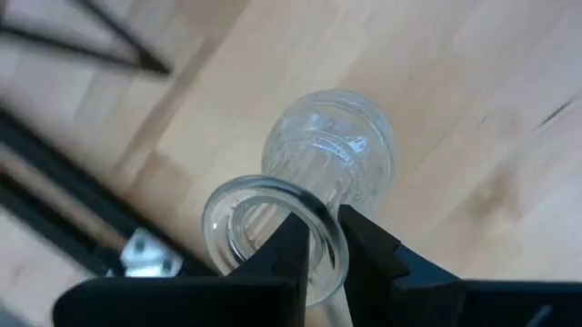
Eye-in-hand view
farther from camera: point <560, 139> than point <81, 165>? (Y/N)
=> N.
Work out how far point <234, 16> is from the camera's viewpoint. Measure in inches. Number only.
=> 9.1
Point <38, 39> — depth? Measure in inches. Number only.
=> 9.9
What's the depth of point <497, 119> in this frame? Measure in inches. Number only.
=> 9.0
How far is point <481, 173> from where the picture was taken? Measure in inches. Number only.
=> 9.4
